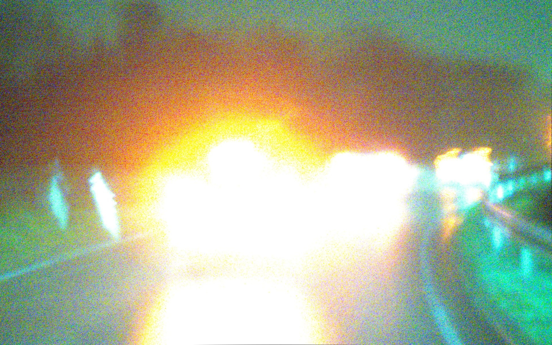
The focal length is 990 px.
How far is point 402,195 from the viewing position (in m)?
27.4

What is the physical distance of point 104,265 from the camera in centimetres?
1316

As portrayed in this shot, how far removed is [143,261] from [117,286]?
105 inches

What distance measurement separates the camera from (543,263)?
41.6 ft

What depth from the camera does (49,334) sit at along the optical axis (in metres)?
8.19

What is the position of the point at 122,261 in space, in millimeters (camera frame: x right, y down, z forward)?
(-2106, 1277, 13652)

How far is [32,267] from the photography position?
1272cm

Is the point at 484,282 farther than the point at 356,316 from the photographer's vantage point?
Yes

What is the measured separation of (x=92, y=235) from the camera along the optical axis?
17.2 meters

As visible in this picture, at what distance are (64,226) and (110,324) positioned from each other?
455 inches

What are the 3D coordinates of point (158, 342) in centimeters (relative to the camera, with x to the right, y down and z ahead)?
(-91, 136, 776)

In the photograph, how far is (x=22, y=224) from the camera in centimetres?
1997

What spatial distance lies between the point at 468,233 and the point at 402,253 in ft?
8.62

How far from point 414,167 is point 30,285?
786 inches

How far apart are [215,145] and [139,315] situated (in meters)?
3.11

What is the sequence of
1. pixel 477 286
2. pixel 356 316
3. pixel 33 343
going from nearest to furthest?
pixel 33 343 → pixel 356 316 → pixel 477 286

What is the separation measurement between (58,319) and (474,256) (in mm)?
6630

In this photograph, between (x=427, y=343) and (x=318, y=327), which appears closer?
(x=427, y=343)

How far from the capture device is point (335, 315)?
30.8 ft

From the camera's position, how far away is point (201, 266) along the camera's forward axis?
11.9 m

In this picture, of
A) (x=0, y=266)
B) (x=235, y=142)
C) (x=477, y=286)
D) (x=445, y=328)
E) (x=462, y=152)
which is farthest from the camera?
(x=462, y=152)

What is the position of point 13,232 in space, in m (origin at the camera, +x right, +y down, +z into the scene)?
(-4.92, 1.19, 18.59)

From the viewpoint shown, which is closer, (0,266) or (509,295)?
(509,295)
